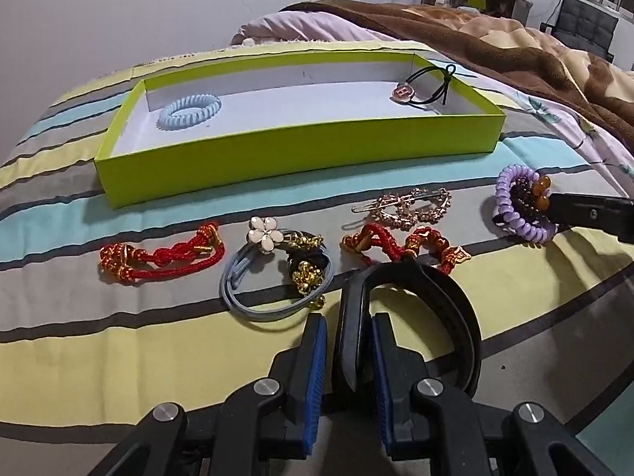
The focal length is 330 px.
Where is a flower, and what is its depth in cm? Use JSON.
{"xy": [263, 233], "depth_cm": 14.6}
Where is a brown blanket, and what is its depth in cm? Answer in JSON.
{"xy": [575, 72], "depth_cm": 61.4}
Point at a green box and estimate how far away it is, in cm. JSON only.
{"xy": [315, 84], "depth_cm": 30.1}
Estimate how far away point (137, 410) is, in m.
0.09
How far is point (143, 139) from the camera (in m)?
0.22
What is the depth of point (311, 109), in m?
0.26
